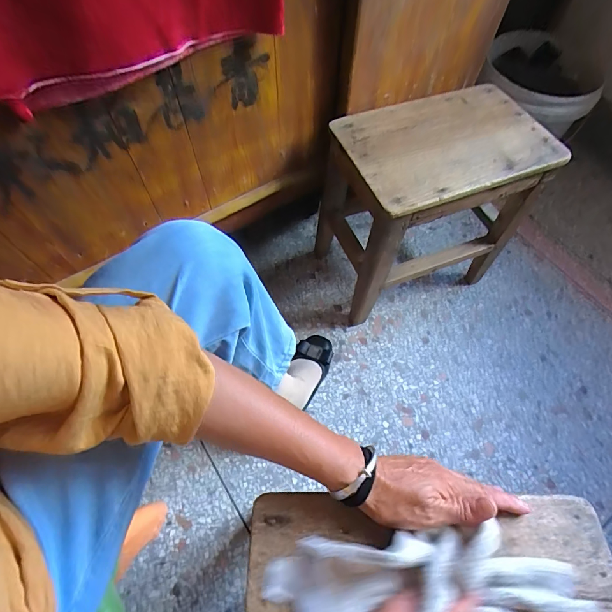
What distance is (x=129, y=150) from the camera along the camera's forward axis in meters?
0.472

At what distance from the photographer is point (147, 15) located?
35.8cm

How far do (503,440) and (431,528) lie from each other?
482 millimetres

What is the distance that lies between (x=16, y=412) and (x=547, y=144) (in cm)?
72.2

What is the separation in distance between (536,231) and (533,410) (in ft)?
1.540

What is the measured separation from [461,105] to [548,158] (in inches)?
6.77

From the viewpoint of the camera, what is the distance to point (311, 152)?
2.174 ft

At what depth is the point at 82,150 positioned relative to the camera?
0.446 m

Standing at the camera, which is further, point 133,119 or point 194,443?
point 194,443

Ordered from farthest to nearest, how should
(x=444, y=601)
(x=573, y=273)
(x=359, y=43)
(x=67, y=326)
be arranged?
(x=573, y=273)
(x=359, y=43)
(x=444, y=601)
(x=67, y=326)

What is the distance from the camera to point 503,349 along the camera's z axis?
2.589 ft

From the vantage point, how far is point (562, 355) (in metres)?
0.789

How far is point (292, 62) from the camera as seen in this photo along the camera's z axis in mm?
514

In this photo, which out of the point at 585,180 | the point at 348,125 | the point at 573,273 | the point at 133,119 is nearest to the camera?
the point at 133,119

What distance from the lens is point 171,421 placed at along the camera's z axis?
0.269m

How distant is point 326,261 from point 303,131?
330mm

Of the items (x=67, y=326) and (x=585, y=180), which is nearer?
(x=67, y=326)

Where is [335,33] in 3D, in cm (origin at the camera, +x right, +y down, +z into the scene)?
(4.1, -38.8, 53.4)

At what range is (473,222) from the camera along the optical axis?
3.209 ft

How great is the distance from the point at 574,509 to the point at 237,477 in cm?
49.0

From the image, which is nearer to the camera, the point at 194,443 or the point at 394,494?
the point at 394,494

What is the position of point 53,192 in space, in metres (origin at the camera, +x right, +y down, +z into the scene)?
(-0.305, -0.138, 0.454)

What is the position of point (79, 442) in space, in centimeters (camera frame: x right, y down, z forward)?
(-15.2, 9.1, 25.1)
